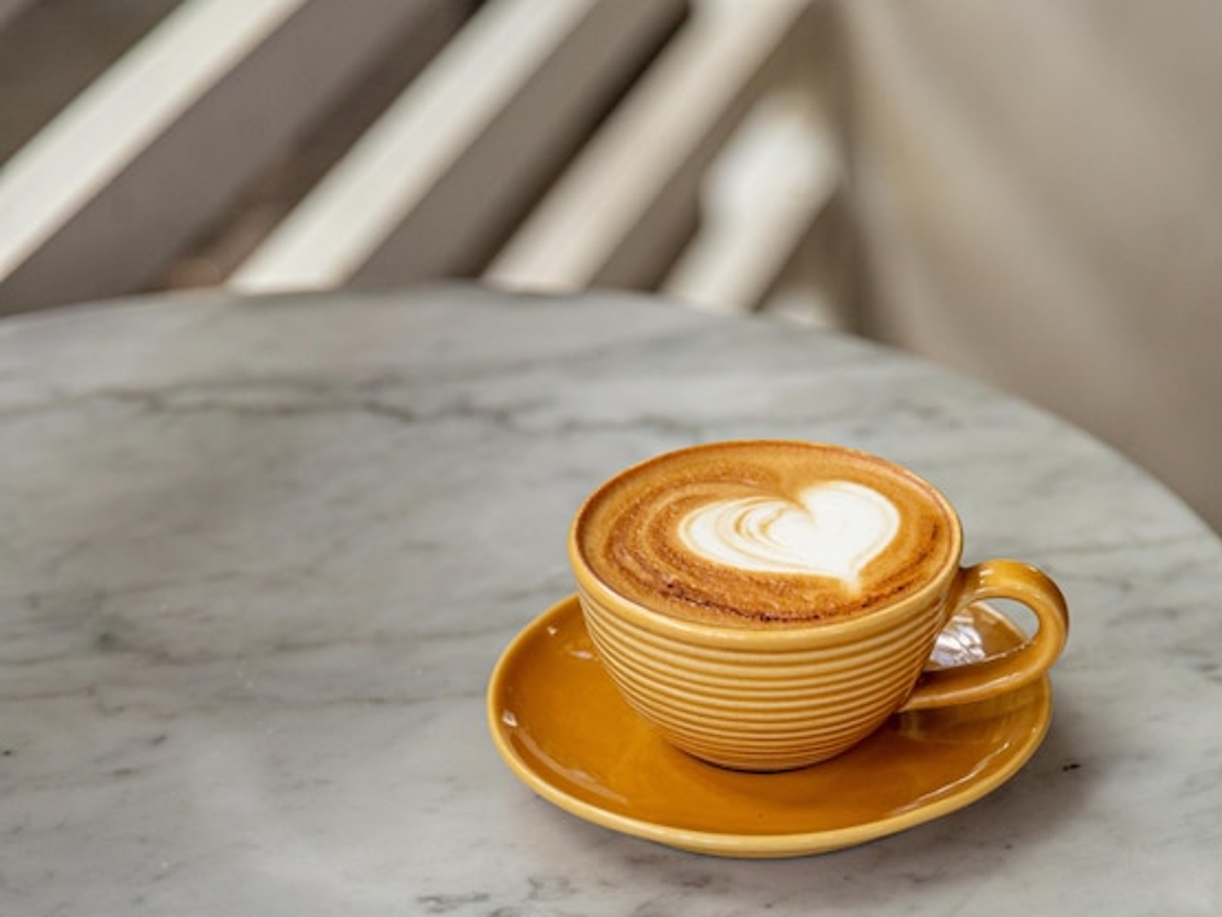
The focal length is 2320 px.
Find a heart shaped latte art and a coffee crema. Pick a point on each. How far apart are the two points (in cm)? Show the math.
Heart shaped latte art: at (796, 531), depth ≈ 62.0 cm
Coffee crema: at (768, 533), depth ≈ 61.9 cm
Difference across the image ≈ 0.8 cm
Depth difference = 62.0 - 61.9 = 0.1 cm
Distance = sqrt(difference across the image^2 + depth difference^2) = sqrt(0.8^2 + 0.1^2) = 0.8 cm
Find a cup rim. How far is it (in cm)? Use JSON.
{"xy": [779, 632], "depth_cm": 56.9}
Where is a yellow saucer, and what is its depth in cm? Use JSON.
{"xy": [748, 808], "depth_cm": 60.2}
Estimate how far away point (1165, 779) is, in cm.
61.9
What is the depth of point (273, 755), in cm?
64.4
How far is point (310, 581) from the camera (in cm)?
73.6
